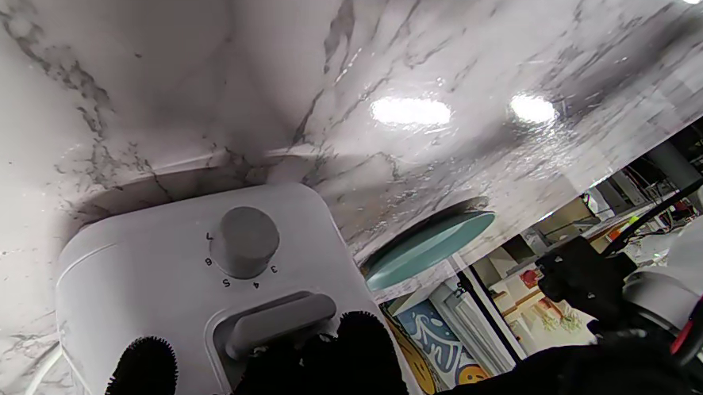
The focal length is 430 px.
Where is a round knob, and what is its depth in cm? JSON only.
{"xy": [246, 238], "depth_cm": 16.5}
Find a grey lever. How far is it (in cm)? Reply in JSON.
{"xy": [259, 327], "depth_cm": 16.2}
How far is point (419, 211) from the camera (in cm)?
42.5
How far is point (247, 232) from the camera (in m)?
0.167
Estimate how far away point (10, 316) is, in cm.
23.9
